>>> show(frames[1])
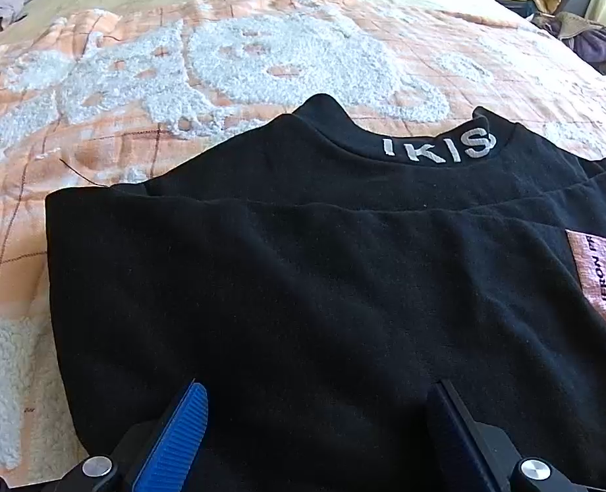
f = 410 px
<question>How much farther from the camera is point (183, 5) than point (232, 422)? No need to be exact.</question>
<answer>about 311 millimeters</answer>
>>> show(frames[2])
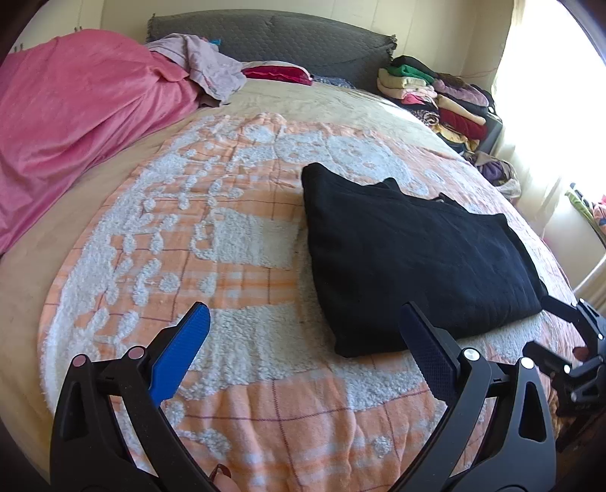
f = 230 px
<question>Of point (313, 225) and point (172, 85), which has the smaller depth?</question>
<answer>point (313, 225)</answer>
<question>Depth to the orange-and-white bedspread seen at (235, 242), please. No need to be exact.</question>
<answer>about 225 millimeters</answer>
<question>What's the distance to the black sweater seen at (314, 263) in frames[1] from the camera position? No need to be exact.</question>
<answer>about 145 millimeters</answer>
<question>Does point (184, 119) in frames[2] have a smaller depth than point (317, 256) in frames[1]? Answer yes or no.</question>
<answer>no</answer>
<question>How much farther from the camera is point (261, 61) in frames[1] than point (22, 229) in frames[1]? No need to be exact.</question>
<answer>about 136 millimeters</answer>
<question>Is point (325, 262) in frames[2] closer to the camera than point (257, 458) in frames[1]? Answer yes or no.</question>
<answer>no</answer>
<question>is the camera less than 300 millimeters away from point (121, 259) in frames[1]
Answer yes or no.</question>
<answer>yes</answer>
